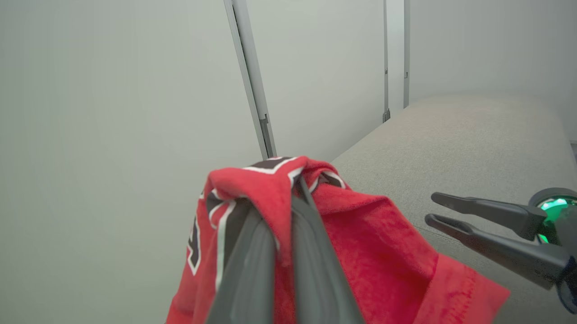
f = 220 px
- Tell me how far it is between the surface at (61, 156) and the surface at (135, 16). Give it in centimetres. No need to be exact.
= 32
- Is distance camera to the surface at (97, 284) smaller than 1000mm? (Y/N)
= Y.
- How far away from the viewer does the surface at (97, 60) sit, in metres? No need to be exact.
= 0.42
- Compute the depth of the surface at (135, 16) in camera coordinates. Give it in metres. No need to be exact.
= 0.46
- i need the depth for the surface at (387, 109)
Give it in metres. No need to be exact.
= 1.53
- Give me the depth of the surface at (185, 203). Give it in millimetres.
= 591
